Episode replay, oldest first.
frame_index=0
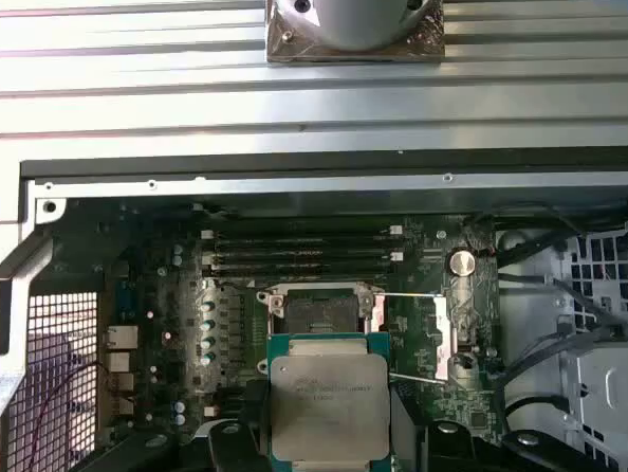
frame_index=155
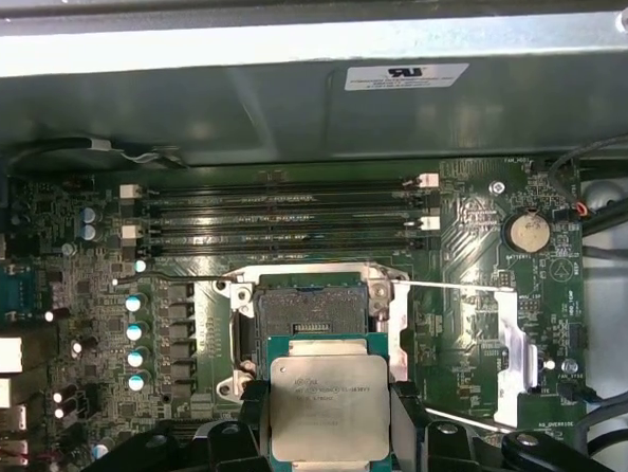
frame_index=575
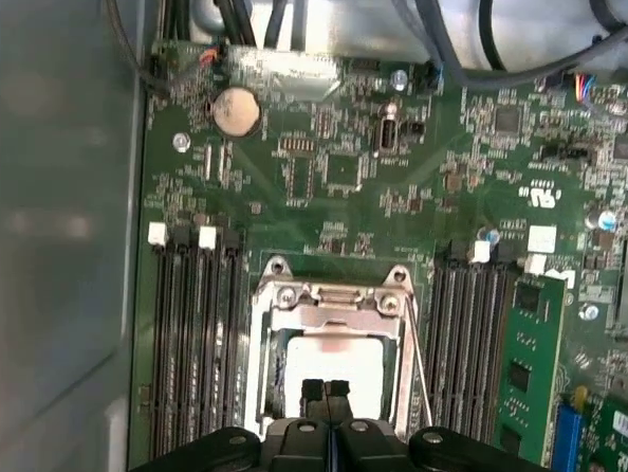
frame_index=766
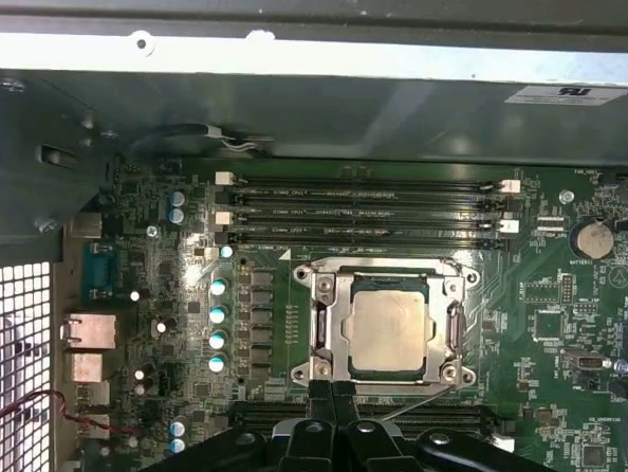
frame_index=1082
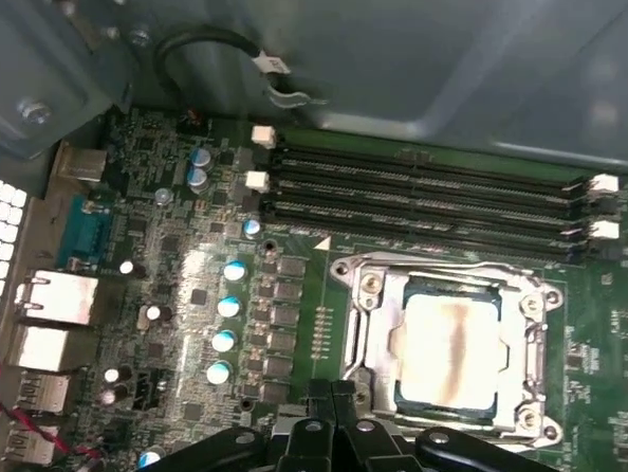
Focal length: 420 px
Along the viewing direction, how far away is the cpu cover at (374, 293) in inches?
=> 6.9 inches
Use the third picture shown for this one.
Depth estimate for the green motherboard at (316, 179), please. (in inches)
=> 7.4 inches
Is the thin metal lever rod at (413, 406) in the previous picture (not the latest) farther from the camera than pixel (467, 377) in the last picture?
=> yes
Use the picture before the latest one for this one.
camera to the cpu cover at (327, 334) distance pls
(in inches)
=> 8.8 inches
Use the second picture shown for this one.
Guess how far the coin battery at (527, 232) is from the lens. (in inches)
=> 8.5 inches
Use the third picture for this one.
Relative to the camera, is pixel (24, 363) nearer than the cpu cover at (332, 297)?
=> yes
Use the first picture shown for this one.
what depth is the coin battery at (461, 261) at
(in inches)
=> 13.2 inches
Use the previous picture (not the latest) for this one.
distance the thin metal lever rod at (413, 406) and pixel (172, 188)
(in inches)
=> 7.0 inches
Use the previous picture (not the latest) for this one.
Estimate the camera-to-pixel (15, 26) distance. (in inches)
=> 3.1 inches
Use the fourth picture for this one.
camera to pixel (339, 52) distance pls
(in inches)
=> 3.2 inches
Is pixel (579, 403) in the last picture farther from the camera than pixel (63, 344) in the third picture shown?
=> yes
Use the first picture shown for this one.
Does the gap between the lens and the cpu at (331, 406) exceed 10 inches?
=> no
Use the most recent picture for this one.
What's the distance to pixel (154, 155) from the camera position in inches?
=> 7.4 inches
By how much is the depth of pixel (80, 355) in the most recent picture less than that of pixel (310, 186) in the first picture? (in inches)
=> 1.5 inches
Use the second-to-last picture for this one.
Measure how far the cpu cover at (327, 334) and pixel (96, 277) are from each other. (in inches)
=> 4.9 inches
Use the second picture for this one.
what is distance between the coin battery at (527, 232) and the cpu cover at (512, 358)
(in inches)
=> 2.8 inches
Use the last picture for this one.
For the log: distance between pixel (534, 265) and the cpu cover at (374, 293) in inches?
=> 2.9 inches
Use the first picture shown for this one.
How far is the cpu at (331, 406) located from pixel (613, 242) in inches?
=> 10.1 inches
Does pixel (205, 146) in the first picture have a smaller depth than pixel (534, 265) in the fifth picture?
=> no
